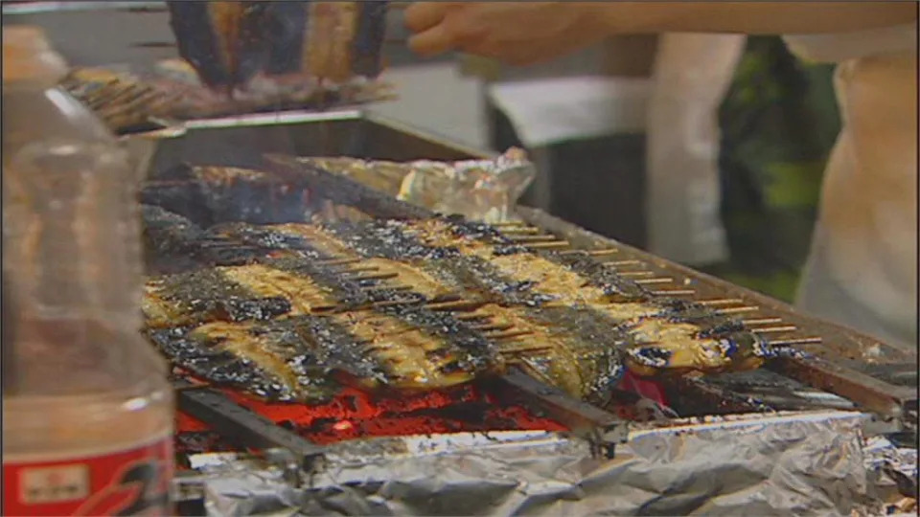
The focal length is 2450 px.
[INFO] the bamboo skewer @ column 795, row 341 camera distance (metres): 2.20
